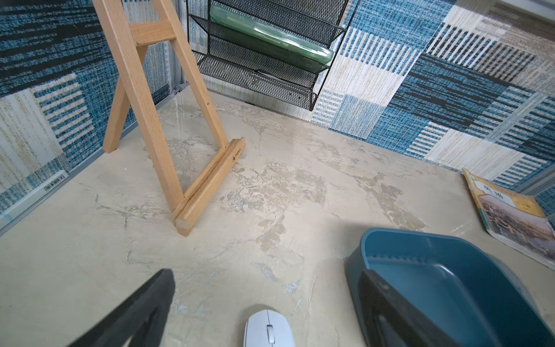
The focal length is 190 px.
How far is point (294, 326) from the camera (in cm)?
23.4
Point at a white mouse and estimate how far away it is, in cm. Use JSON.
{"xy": [268, 331], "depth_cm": 20.6}
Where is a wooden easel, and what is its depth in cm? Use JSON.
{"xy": [130, 39], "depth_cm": 18.5}
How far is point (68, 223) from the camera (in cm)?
25.2
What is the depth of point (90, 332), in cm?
6.0
